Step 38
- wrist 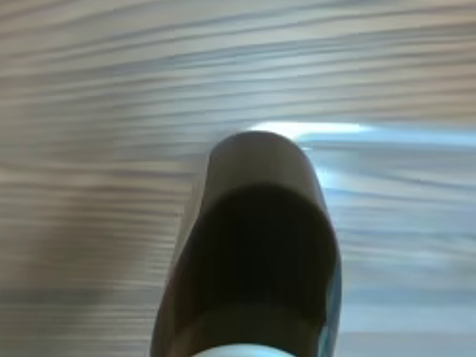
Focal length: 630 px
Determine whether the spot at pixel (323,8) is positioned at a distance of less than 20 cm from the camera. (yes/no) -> no
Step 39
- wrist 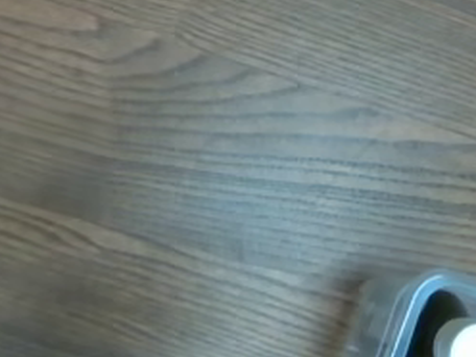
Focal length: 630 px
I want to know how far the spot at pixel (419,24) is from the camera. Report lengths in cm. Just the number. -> 41.5
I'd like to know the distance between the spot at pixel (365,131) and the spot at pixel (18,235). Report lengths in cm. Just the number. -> 22.7
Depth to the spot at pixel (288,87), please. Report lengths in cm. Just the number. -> 40.1
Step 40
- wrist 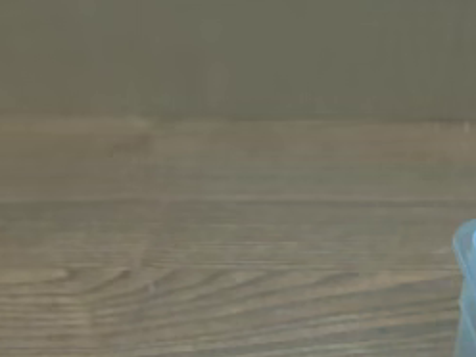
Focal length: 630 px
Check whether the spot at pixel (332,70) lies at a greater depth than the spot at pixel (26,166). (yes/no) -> yes
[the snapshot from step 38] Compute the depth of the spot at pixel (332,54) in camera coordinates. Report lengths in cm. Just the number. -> 36.8
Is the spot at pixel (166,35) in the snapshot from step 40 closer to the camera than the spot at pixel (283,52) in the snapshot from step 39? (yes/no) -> no
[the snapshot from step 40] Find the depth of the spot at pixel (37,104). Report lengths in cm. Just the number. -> 61.7
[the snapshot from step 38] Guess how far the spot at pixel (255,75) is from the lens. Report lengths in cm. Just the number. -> 36.3
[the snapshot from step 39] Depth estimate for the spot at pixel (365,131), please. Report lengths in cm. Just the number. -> 40.6
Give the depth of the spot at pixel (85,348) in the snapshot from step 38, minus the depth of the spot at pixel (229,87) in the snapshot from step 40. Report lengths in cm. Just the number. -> -25.4
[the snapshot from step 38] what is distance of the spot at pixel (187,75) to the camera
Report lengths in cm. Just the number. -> 35.7
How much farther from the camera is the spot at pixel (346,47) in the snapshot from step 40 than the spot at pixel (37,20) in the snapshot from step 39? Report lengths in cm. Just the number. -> 20.9
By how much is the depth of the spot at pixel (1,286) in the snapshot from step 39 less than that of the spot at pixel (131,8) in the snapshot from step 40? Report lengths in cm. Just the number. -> 20.0
